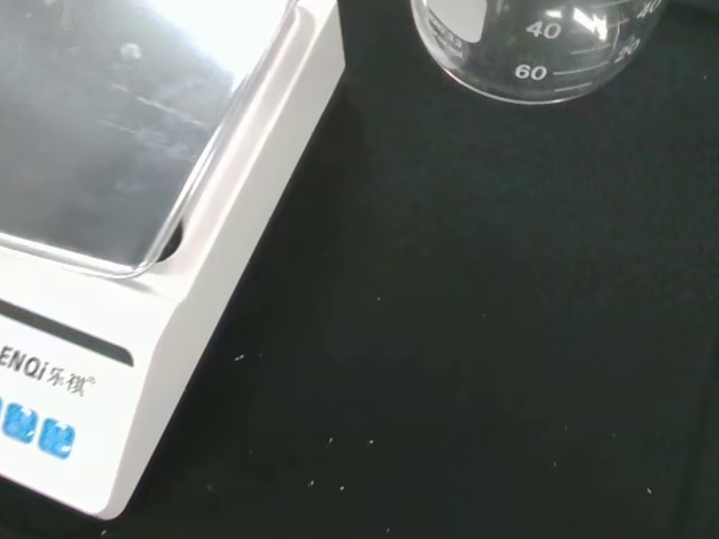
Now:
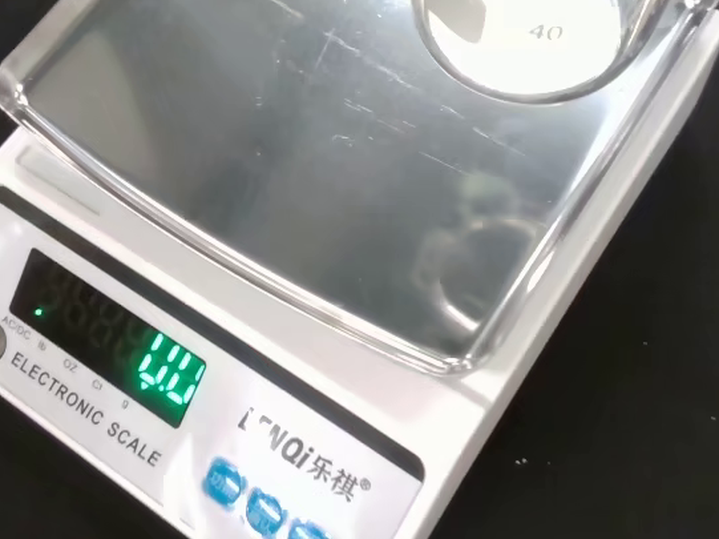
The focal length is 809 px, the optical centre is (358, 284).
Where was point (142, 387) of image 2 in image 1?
out of view
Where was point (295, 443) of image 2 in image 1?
[33, 362]
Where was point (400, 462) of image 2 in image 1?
[114, 356]
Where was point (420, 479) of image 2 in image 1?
[131, 365]
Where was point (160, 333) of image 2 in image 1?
out of view
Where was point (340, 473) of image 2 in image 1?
[72, 376]
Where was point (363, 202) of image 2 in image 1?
[57, 164]
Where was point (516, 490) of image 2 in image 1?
[236, 377]
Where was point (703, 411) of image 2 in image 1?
[369, 293]
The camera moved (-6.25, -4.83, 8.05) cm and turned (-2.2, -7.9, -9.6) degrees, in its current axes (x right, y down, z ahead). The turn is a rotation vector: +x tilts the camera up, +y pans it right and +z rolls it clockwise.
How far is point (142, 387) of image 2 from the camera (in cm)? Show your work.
In image 1: out of view, so can't triangulate
Depth by eye ≈ 26.6 cm
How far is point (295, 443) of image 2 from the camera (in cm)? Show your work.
In image 1: (33, 362)
Lens distortion: small
With the camera's turn undone = (33, 362) rotated by (2.2, 7.9, 9.6) degrees = (151, 284)
Disparity in y = 284 - 443 = -159 px
Pixels from centre = 284 - 284 = 0 px
Depth = (focal length · move down - pixels from centre · move ahead) / disparity = (809 · (-4.83) - 0 · 8.05) / (-159) = (-3907.47 - 0) / (-159) = -3907.47 / (-159) = 24.6 cm
